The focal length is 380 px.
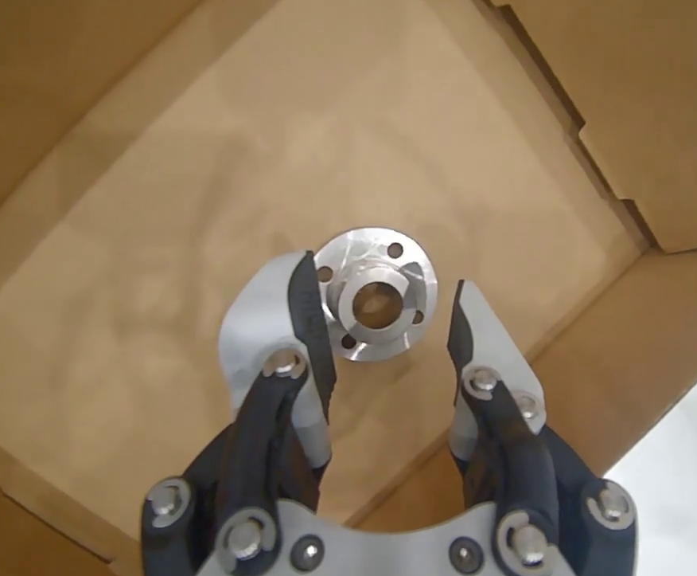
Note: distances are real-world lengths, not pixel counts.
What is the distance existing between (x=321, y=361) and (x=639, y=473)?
0.220 m

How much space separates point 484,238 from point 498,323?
0.066 m

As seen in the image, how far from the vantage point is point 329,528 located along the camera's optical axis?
0.063 m

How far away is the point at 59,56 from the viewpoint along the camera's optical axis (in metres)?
0.104

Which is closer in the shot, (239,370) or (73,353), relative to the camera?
(239,370)

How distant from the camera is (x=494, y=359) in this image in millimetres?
96

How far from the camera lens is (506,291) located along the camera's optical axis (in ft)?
0.556

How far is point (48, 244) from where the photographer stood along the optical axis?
0.143 m

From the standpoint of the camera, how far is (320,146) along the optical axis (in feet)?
0.486

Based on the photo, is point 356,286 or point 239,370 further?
point 356,286

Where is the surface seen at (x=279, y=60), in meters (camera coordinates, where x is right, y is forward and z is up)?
(-0.026, 0.140, 0.084)

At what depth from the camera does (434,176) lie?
0.511 ft

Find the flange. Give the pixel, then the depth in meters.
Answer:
[376, 305], 0.158 meters

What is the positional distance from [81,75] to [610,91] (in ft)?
0.607

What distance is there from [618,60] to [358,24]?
0.319 feet

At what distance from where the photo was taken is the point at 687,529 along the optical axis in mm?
225

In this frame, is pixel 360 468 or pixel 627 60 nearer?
pixel 627 60

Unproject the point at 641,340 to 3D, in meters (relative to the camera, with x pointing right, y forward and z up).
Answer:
(0.116, 0.141, -0.021)
